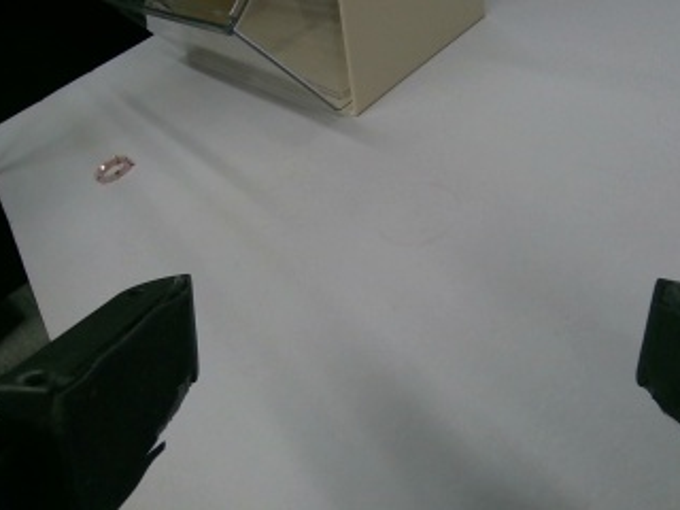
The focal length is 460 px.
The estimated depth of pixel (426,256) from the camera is 19 cm.
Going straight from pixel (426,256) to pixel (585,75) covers 14 cm.
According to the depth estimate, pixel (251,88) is 36 cm from the camera.
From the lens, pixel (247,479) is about 16 cm away.
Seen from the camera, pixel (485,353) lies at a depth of 16 cm.
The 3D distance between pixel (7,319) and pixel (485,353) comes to 156 cm.
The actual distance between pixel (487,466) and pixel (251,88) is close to 31 cm.
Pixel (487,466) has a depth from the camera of 13 cm.
